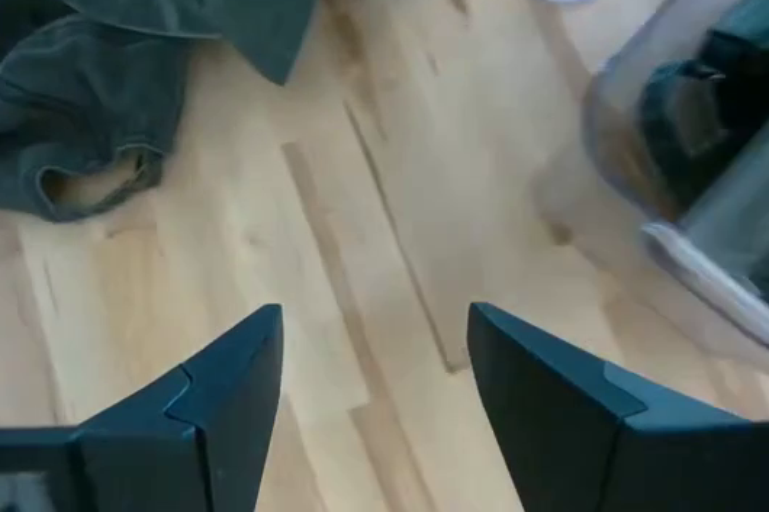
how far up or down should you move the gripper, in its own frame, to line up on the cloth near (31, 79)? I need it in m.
0.054 m up
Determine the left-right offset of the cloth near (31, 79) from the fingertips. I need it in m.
0.184 m left
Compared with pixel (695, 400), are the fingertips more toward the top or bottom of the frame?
top
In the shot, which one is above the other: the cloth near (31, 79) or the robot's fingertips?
the cloth near (31, 79)
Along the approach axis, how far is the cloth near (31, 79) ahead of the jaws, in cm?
18.3 cm
